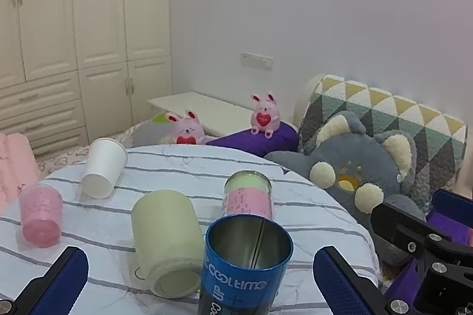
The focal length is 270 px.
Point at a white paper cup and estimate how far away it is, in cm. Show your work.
Position in the image: (104, 168)
Edge pixels: (85, 163), (121, 173)
Span in pixels = √((121 - 85)² + (173 - 163)²) = 37 px
Actual span ≈ 6.1 cm
Depth = focal length × actual span / span in pixels = 270 × 6.1 / 37 = 44.5 cm
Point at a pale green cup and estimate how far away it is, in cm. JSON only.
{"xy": [165, 238], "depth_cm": 25.8}
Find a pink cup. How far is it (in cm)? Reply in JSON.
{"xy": [41, 215], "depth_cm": 30.1}
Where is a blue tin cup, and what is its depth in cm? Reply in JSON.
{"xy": [243, 282], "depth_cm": 17.1}
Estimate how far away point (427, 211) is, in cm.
64.2
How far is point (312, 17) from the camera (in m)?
1.052
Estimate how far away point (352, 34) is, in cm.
92.7
